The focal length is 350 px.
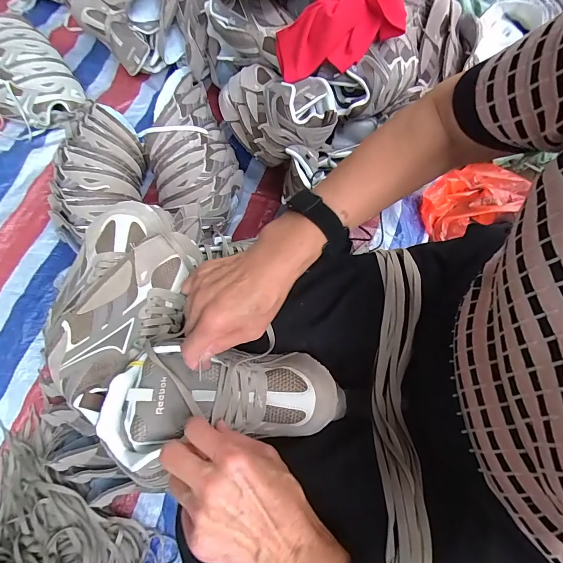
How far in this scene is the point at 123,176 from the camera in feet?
2.170

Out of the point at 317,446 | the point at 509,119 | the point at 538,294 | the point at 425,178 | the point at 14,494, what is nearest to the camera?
the point at 538,294

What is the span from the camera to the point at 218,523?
0.260 metres

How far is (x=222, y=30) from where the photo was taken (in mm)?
626

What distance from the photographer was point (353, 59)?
592 mm

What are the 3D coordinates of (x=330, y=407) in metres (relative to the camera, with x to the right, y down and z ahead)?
(0.051, 0.132, 0.383)

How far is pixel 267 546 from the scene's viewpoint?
0.840 feet

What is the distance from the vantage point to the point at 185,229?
0.574 meters

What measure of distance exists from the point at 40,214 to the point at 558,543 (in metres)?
0.938

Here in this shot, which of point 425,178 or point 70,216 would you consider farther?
point 70,216

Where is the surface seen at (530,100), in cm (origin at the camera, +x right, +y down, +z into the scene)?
(17.0, -12.4, 23.5)

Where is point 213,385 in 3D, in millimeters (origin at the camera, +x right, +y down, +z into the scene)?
(-69, 104, 360)

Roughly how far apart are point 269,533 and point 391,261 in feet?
0.974

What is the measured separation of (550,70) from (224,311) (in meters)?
0.287

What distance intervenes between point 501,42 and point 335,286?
961 mm

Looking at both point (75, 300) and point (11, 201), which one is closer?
point (75, 300)

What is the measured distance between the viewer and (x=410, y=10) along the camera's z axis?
73.0 cm

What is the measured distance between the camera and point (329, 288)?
41.1 centimetres

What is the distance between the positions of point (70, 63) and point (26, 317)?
25.76 inches

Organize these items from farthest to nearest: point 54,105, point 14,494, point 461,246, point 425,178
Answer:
point 54,105, point 14,494, point 461,246, point 425,178

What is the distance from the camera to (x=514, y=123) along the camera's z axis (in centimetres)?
24.9

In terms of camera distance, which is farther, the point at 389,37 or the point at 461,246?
the point at 389,37

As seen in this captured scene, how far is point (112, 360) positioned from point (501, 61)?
457mm
